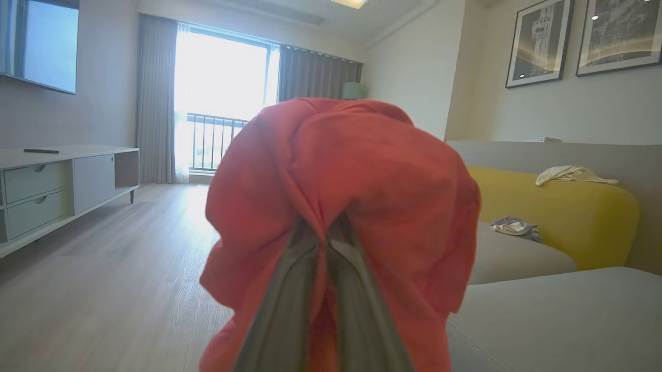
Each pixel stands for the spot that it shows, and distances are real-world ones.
the spot at pixel (494,296) ↔ the spot at pixel (489,106) distance: 204 cm
the spot at pixel (526,23) to the spot at pixel (130,179) straight line: 329 cm
estimated depth of the spot at pixel (578,194): 112 cm
the spot at pixel (48,131) camera distance: 145 cm
the spot at pixel (526,23) distance from lens: 188 cm
the spot at pixel (494,296) distance from lens: 60 cm
the spot at pixel (489,106) observed depth: 215 cm
